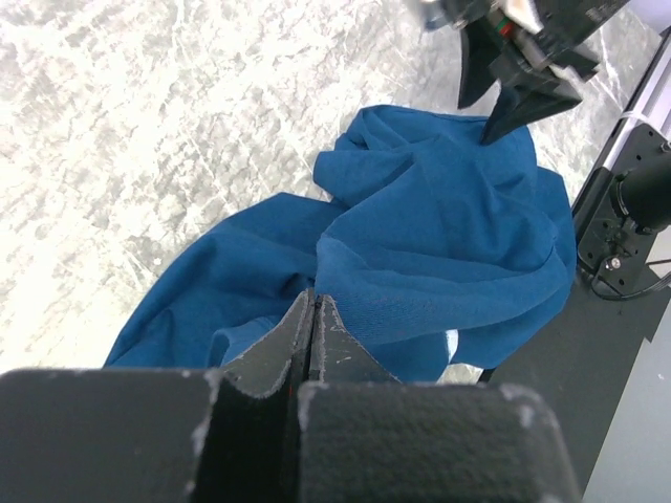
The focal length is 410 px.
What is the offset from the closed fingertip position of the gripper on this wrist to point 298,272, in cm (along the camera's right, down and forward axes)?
(-1.9, -0.5, 13.3)

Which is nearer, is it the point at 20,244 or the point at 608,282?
the point at 20,244

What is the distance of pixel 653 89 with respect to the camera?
0.478m

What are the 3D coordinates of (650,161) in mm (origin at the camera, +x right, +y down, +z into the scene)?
(300, -87, 384)

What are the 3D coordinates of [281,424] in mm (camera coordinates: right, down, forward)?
(-7, 22, 54)

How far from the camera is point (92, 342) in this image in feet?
0.894

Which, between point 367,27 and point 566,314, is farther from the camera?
point 367,27

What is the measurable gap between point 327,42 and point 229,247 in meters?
0.228

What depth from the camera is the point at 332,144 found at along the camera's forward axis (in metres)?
0.355

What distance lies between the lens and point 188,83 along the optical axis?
0.335 metres

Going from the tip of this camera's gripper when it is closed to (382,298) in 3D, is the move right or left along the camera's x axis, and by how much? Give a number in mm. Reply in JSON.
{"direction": "right", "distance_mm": 31}

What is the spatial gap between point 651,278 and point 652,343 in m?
0.064

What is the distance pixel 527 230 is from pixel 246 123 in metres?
0.239

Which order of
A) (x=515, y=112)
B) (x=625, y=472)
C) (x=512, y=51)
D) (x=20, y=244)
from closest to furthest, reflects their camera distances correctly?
(x=512, y=51)
(x=20, y=244)
(x=515, y=112)
(x=625, y=472)

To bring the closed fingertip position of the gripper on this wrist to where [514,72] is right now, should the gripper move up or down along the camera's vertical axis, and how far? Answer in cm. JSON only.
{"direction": "up", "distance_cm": 12.5}

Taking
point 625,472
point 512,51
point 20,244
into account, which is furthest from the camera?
point 625,472

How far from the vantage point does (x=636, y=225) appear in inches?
15.68

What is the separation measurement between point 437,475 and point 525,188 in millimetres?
359

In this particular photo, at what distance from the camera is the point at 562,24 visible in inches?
9.66

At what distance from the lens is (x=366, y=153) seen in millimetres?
309

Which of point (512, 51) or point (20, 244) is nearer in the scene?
point (512, 51)

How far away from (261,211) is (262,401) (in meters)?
0.275

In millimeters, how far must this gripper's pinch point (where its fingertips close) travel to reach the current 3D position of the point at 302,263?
144

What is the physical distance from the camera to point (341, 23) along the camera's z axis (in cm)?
38.9

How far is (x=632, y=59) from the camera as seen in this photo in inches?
19.12

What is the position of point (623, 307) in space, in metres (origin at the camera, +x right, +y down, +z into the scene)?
(0.276, 0.051, 0.388)

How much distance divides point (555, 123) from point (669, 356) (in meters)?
0.255
